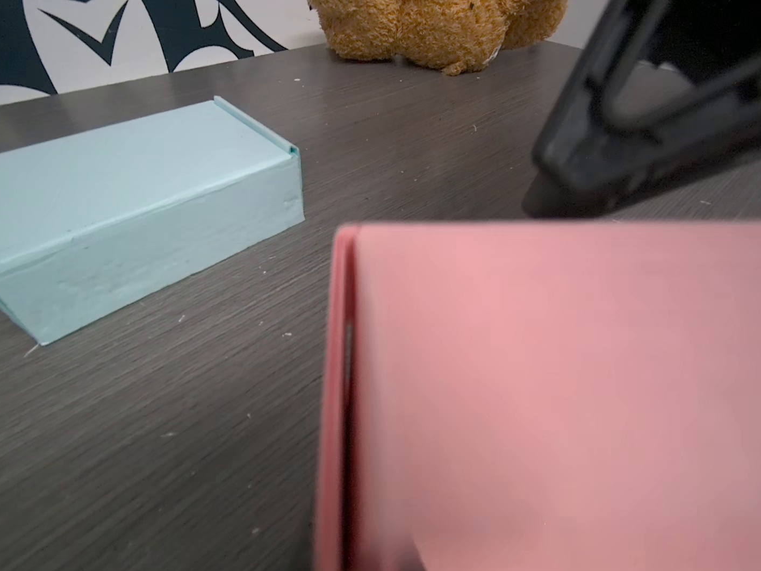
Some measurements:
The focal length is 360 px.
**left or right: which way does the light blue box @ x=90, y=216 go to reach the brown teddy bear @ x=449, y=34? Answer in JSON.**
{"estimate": "right"}

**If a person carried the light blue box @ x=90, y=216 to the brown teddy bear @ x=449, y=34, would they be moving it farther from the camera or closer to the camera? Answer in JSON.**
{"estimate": "farther"}

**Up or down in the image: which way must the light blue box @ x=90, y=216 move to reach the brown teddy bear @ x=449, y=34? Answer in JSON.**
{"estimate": "up"}

